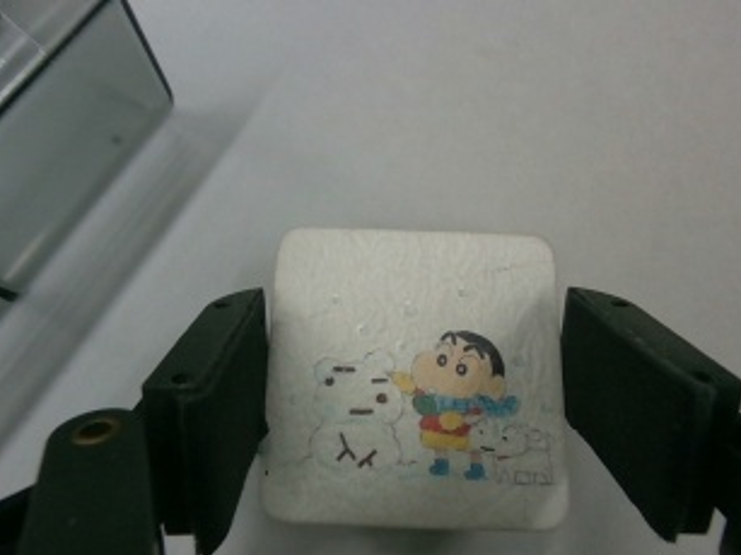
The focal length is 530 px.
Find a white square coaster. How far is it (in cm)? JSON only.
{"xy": [416, 401], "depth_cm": 8.7}
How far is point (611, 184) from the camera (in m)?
0.139
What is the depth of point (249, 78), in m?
0.150
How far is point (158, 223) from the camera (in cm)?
13.6
